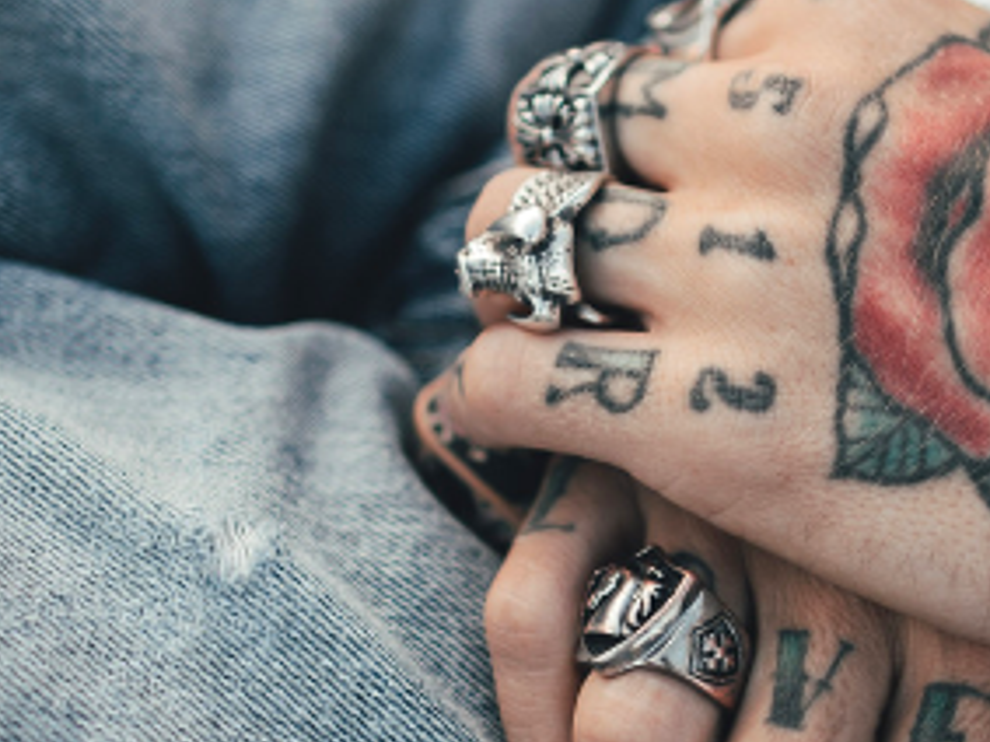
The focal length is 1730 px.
**What's the biggest dimension of the silver ring seen at [662, 624]? I need it in millimetres. Reply in plain English.**
It measures roughly 26mm.

